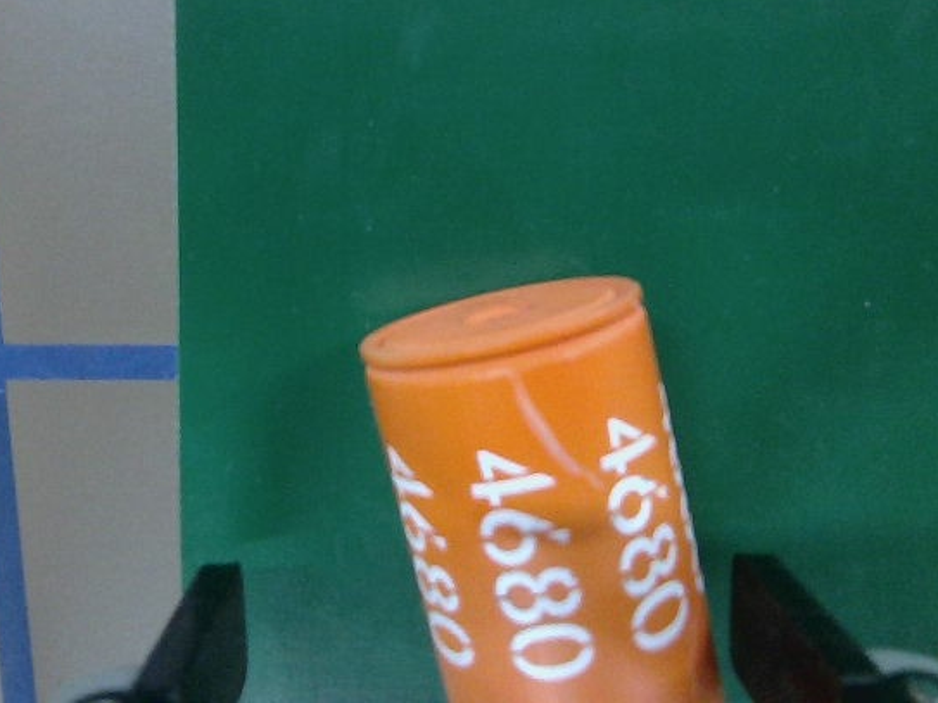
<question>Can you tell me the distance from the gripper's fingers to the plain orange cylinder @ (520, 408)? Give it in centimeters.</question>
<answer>5.6 centimeters.</answer>
